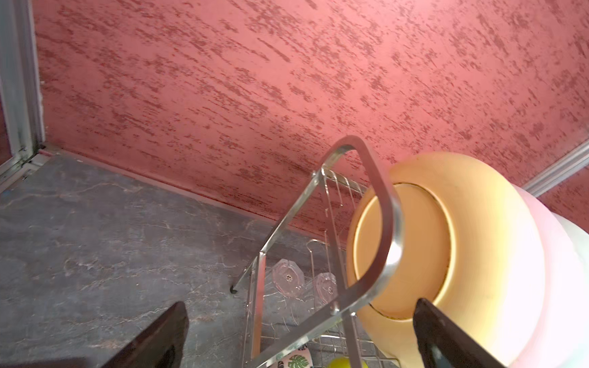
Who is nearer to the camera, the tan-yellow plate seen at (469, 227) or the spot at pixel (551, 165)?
The tan-yellow plate seen at (469, 227)

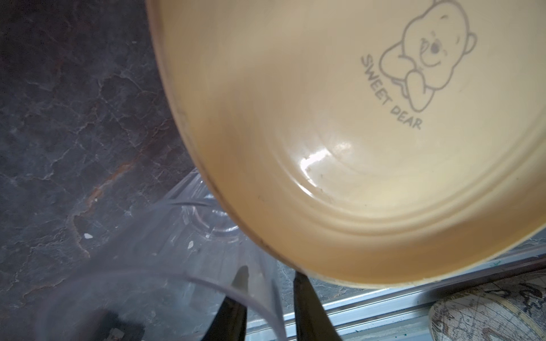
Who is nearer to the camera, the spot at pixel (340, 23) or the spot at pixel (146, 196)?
The spot at pixel (340, 23)

